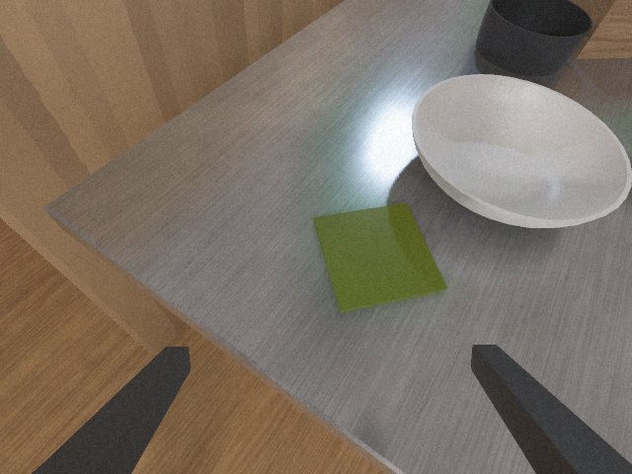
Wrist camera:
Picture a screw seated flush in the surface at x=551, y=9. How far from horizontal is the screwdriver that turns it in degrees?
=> 2
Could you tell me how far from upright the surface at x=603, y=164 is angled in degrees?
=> 32
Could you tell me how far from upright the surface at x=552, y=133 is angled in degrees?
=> 44
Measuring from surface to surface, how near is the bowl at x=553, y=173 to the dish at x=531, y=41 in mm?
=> 80
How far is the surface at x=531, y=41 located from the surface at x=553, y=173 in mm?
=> 147
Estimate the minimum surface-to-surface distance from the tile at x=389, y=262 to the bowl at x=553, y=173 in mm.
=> 24
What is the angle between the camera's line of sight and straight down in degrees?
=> 34
